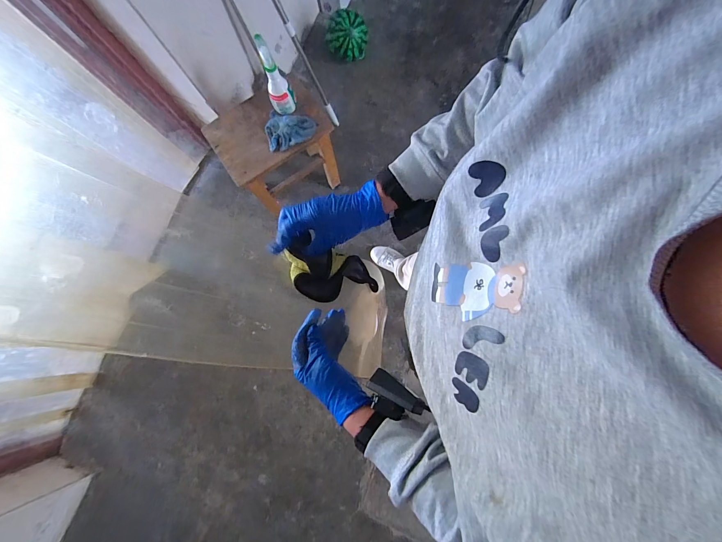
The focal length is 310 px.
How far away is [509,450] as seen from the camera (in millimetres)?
189

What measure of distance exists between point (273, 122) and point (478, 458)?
102.5 cm

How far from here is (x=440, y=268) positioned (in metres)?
0.249

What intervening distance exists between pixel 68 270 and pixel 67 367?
381 mm

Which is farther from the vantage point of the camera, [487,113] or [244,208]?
[244,208]

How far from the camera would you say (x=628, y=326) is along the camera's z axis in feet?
0.469

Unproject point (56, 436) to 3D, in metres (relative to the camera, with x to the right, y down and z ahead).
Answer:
(-1.175, 0.639, 1.189)

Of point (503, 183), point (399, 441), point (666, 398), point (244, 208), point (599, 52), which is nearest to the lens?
point (666, 398)

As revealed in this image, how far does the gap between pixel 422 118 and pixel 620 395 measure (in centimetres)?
158.9

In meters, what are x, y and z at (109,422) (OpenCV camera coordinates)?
(-0.987, 0.593, 1.206)

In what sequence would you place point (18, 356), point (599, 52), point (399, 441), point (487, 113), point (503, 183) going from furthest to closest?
point (18, 356) > point (399, 441) > point (487, 113) > point (503, 183) > point (599, 52)

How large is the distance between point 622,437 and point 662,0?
20.2cm

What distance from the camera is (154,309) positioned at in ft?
4.158

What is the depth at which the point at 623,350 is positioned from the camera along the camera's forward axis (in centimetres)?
13.8

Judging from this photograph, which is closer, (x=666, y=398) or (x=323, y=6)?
(x=666, y=398)

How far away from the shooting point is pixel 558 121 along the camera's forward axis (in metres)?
0.184

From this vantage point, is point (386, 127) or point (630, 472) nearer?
point (630, 472)

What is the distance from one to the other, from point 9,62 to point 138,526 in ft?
4.948

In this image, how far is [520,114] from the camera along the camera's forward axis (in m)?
0.192

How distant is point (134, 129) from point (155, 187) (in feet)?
0.779

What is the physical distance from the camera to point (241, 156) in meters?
0.965

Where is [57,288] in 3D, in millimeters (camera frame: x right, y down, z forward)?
(-992, 55, 1006)

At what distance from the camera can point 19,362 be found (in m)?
0.981
